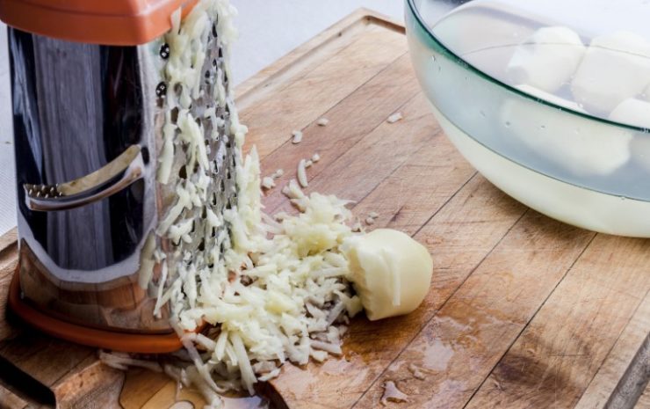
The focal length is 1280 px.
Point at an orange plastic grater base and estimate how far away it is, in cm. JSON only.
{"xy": [89, 333], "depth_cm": 73.0}
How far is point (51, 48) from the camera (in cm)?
65.0
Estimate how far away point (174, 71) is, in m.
0.67
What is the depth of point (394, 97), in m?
0.93
